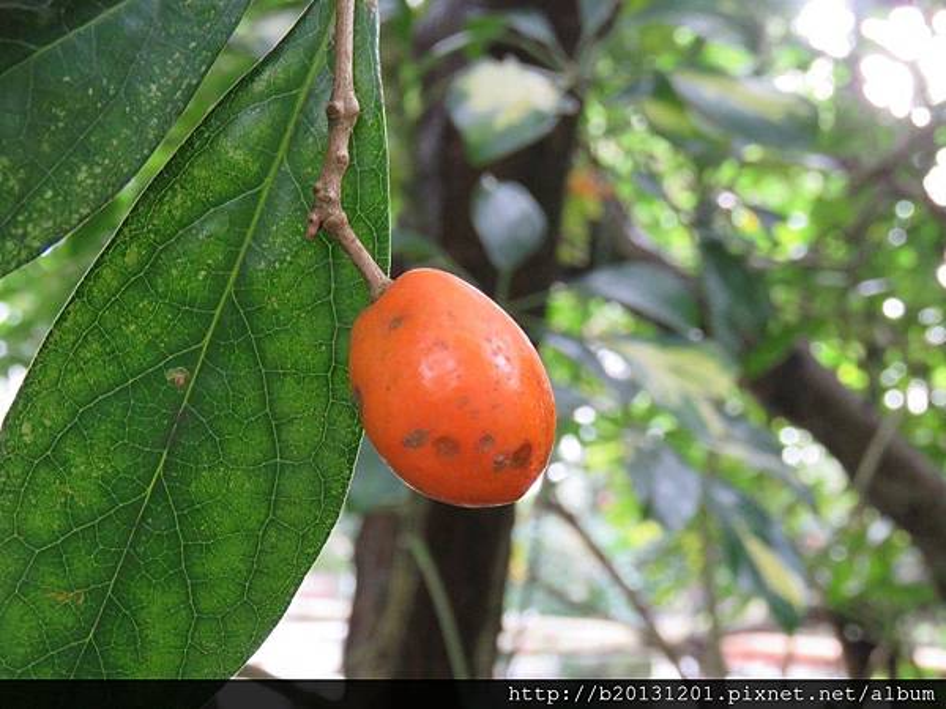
So how far away from us is the thin branch near column 621, row 585 in this picture, in centimeters?
112.8 cm
Work out how far the green stem near column 440, row 607 is from the camera's viewpoint. Answer in centimeters.
104.8 cm
What is the distance between the camera and the background leaf near column 760, row 552, in centimeters?
122.7 cm
Find the real distance, not the image one, between the background leaf near column 760, row 552 and the green stem near column 440, row 607. Answer in centimeters.
28.3 cm
quick check: the spot at column 929, row 523 or the spot at column 30, row 77 closer to cam?
the spot at column 30, row 77
Find the distance between the spot at column 905, row 219 and the camera. Answer in centimeters.
145.7 cm
Please report the distance between the lens and the spot at column 346, row 430. Answer in centimeters.
66.4 cm
